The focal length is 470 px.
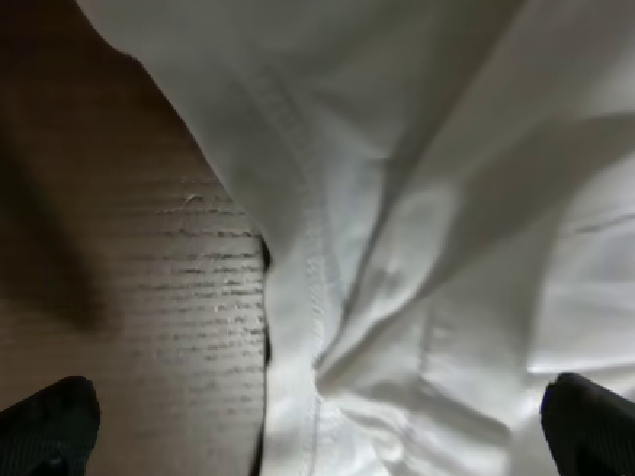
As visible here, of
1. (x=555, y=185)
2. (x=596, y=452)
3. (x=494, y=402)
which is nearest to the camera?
(x=596, y=452)

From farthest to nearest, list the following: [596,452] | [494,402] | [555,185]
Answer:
1. [494,402]
2. [555,185]
3. [596,452]

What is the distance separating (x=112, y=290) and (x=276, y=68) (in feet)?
0.196

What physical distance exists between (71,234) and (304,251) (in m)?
0.048

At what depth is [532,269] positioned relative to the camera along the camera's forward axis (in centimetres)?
10.8

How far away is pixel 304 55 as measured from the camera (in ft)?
0.286

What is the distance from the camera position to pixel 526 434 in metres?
0.127

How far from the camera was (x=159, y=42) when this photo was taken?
3.35 inches

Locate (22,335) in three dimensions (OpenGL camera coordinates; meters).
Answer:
(-0.066, -0.022, -0.105)

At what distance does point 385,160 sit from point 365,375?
0.180ft

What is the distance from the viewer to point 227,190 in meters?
0.099

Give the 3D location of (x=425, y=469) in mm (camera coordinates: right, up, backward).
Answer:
(30, -65, -131)

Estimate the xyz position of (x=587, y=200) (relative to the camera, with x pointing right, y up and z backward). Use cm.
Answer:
(5.8, 0.8, -10.0)

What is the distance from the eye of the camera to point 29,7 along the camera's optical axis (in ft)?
0.262

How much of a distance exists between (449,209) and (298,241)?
34 mm

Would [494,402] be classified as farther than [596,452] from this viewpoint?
Yes

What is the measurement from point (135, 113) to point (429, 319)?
0.080 metres

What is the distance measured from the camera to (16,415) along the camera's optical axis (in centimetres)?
7.4

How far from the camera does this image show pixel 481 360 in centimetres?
11.9

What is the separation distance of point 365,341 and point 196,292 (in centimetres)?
4.1

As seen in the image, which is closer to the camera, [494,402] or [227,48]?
[227,48]

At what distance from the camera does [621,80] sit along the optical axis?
0.089 metres

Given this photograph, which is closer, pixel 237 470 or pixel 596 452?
pixel 596 452
